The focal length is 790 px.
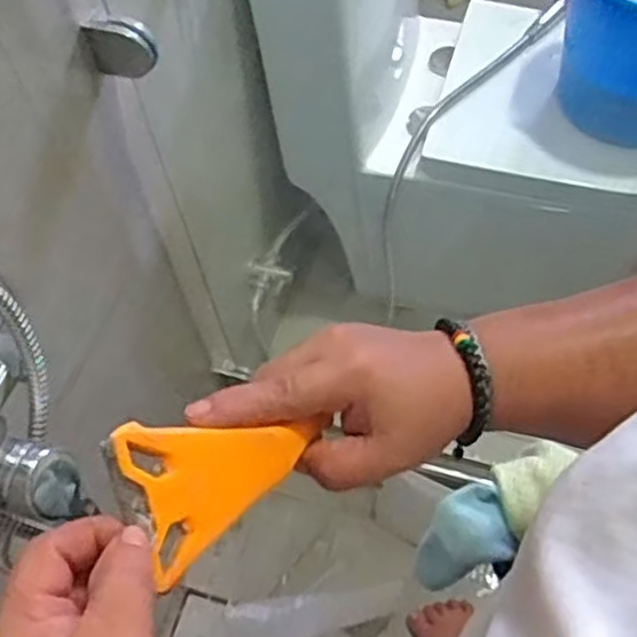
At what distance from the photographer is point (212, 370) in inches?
47.08

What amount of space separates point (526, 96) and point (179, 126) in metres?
0.51

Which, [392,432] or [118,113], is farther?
[118,113]

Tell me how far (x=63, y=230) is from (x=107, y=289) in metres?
0.10

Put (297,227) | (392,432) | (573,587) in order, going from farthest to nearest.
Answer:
(297,227) → (392,432) → (573,587)

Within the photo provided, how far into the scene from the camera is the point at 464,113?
1084 mm

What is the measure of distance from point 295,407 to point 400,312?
113.6cm

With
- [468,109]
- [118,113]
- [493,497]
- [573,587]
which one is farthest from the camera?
[468,109]

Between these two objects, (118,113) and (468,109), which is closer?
(118,113)

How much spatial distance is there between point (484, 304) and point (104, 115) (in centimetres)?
86.3

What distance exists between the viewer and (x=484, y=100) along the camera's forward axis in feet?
3.60

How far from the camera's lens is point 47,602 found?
0.902ft

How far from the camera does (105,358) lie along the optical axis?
0.84 m

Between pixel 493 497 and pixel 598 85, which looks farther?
pixel 598 85

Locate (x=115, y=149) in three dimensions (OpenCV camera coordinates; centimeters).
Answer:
(-19.6, -16.5, 75.8)

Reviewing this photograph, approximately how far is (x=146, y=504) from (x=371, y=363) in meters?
0.10

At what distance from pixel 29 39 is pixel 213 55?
32.4 centimetres

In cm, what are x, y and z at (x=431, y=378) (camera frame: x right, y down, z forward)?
(4.9, 2.5, 34.3)

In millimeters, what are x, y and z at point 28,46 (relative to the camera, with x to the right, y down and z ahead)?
(-227, -214, 608)

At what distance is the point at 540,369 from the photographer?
0.36 meters

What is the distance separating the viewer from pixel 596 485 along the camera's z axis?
0.29 m

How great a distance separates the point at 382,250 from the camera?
135.4 cm

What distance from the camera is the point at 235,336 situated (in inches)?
45.82
